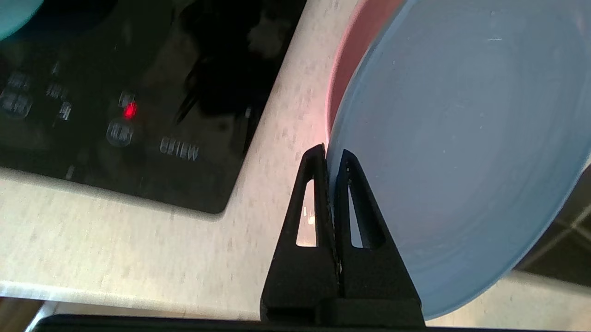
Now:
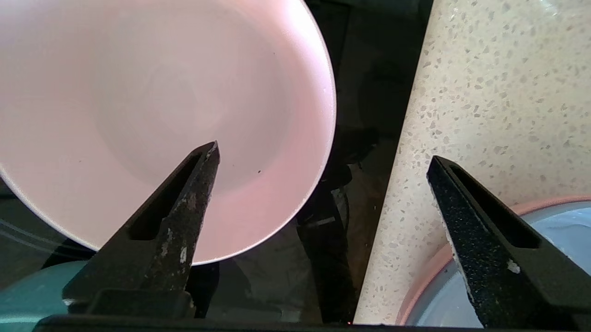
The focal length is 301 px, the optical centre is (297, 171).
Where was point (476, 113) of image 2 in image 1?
out of view
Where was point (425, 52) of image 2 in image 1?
out of view
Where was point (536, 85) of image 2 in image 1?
out of view
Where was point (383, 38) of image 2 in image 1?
out of view
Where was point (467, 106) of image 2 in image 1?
out of view
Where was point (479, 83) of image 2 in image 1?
out of view
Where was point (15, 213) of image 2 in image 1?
out of view
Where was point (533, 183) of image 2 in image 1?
out of view
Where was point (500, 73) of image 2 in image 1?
out of view
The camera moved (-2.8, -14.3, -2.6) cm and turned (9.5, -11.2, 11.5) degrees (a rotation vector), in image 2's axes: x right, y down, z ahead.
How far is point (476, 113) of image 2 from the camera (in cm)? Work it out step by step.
Match in image 1: out of view, so can't triangulate
Estimated depth ≈ 17.1 cm
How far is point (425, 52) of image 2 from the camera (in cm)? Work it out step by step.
Match in image 1: out of view, so can't triangulate
Estimated depth ≈ 15.9 cm
